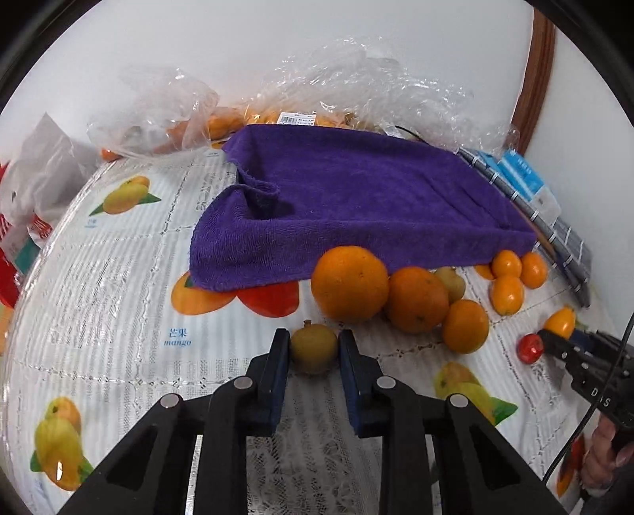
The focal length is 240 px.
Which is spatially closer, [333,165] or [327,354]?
[327,354]

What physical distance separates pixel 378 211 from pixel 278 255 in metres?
0.119

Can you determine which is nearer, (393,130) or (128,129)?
(128,129)

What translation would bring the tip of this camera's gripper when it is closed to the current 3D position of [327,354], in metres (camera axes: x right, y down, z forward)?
(0.006, 0.002, -0.021)

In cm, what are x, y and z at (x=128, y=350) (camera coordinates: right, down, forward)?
(-10.8, 4.4, 10.6)

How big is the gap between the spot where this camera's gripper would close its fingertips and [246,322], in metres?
0.039

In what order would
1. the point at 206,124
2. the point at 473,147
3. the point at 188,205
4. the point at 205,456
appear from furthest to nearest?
the point at 473,147
the point at 206,124
the point at 188,205
the point at 205,456

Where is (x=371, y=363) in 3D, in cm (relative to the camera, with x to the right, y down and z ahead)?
(2.3, 3.5, 9.1)

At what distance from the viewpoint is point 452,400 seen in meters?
0.065

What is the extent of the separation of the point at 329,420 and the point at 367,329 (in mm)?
59

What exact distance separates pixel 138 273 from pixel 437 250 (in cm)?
22.0

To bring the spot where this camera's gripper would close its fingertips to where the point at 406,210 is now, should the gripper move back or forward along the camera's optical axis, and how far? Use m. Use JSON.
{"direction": "forward", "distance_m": 0.094}

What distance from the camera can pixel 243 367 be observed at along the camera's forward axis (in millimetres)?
116

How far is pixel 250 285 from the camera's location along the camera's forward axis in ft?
0.475

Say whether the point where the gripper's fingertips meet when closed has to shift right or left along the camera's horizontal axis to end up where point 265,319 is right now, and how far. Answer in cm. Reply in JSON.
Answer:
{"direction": "left", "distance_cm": 2.7}

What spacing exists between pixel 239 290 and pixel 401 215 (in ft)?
0.530

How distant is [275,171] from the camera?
238 millimetres

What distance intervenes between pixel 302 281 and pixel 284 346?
0.059 m

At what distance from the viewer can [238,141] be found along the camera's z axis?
0.710ft

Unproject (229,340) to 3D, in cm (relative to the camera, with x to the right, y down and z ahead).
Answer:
(-4.6, 3.6, 12.4)

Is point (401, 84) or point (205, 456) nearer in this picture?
point (205, 456)

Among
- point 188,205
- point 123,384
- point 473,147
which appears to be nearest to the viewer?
point 123,384

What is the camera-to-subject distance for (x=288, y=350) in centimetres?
11.0

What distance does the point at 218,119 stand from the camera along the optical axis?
0.293m

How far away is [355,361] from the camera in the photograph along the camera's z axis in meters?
0.092

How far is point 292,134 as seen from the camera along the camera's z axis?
263 millimetres

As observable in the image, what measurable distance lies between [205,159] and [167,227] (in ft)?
0.435
